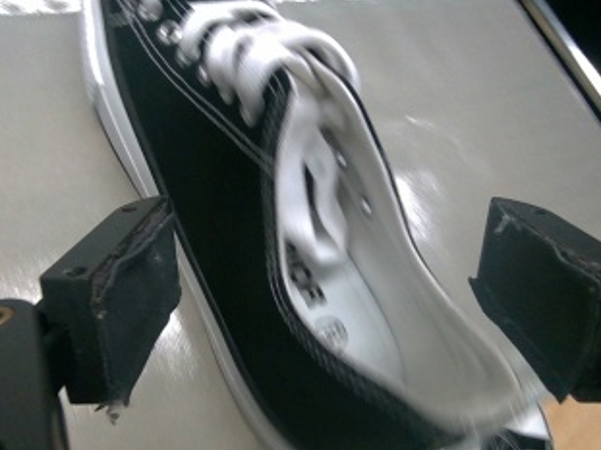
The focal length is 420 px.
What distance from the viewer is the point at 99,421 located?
11.42 inches

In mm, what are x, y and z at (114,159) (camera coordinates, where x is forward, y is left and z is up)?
(364, 161, 57)

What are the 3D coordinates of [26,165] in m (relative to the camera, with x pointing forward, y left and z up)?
(0.340, 0.222, 0.049)

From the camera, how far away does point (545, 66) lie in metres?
0.60

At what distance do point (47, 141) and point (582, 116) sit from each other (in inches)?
25.92

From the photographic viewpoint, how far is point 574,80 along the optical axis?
2.017ft

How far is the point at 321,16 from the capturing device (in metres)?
0.50

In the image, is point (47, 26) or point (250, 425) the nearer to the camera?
point (250, 425)

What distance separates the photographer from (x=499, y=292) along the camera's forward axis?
0.316 ft

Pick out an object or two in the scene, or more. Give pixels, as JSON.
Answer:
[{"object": "sneaker", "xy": [281, 236]}]

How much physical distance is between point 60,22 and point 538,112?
22.42 inches

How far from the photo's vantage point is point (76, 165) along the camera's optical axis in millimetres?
352

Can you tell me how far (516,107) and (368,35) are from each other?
0.717 ft

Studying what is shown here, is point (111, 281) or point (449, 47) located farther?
point (449, 47)

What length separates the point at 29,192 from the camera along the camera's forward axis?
1.096 ft

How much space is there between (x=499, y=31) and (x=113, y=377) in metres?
0.69

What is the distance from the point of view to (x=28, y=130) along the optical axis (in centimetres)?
35.0

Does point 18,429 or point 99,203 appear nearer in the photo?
point 18,429
